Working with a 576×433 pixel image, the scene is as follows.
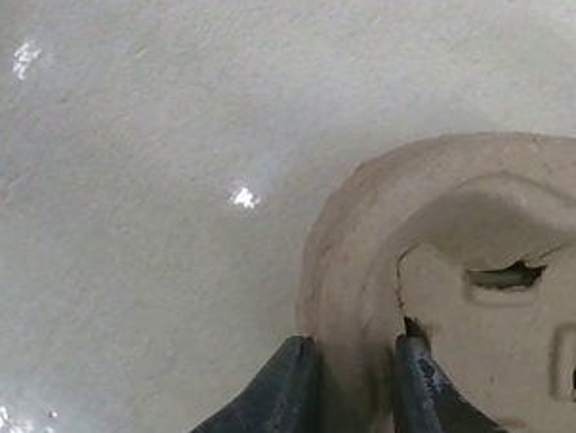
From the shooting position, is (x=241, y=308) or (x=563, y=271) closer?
(x=563, y=271)

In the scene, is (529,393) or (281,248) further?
(281,248)

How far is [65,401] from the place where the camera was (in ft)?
0.70

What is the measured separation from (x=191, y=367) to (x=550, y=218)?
11.6 centimetres

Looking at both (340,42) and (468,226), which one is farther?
(340,42)

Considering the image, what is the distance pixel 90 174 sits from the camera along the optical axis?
213 mm

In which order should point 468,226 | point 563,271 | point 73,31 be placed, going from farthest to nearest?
point 73,31, point 563,271, point 468,226

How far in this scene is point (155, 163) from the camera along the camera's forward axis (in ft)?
0.71

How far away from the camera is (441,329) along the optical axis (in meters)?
0.19

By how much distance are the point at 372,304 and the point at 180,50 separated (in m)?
0.11

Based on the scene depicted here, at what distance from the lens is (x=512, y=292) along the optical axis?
7.55 inches

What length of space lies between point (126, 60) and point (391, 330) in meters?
0.11

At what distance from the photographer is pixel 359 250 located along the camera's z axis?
14.3 cm

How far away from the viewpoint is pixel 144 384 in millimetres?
218

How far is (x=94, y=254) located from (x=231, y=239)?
0.125ft

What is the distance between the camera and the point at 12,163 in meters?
0.21

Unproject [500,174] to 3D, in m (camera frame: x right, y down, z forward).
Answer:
(0.042, -0.008, 0.144)

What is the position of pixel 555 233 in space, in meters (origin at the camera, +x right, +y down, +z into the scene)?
(0.056, 0.003, 0.151)

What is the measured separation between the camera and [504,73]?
22.9 centimetres

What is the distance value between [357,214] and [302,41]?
3.55 inches

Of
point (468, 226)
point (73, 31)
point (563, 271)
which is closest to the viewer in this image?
point (468, 226)

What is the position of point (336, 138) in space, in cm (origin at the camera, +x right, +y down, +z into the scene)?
(1.5, -2.3, 22.2)

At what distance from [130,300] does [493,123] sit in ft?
0.40
